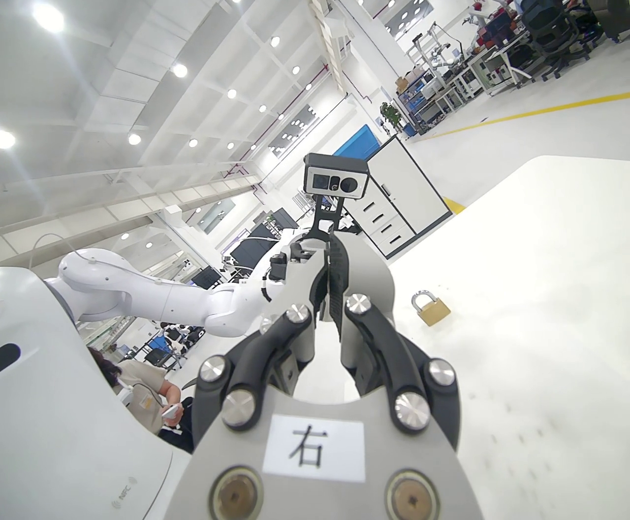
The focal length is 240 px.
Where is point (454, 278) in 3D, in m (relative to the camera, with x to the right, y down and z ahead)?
(0.255, 0.057, 0.431)

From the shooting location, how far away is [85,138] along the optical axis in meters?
3.095

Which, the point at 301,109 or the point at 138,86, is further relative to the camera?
the point at 301,109

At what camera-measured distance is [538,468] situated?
0.169 m

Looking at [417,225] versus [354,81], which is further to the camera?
[354,81]

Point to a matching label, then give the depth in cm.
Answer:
(313,451), 5.0 cm

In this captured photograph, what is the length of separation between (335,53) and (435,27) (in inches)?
96.34

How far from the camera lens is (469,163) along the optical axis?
279.5cm

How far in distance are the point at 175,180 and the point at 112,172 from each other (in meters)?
1.581

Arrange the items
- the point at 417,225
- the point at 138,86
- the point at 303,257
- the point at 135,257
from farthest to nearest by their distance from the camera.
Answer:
1. the point at 135,257
2. the point at 138,86
3. the point at 417,225
4. the point at 303,257

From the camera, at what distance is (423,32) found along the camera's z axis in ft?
17.501

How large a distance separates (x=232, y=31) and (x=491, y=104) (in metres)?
4.510

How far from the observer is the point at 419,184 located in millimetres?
2275

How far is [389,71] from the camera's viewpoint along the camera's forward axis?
488.1 centimetres

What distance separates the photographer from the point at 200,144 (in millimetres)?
5247

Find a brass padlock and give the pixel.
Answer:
[432, 307]

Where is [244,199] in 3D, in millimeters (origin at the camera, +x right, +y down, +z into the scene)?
(-1849, -1232, 5988)

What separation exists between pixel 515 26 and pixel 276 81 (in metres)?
4.618

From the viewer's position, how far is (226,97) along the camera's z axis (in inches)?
184.67
